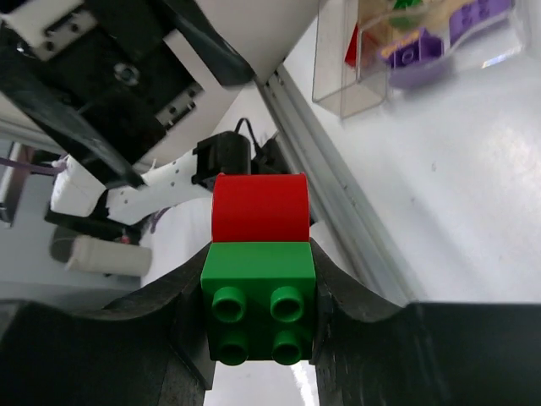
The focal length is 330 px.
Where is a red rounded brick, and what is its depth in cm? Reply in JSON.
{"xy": [259, 207], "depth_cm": 10.7}
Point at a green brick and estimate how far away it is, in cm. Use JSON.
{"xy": [259, 309], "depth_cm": 9.2}
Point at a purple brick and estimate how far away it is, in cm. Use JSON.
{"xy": [412, 52], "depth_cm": 36.2}
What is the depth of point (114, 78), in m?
0.234
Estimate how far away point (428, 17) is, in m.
0.377
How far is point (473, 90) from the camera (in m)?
0.345
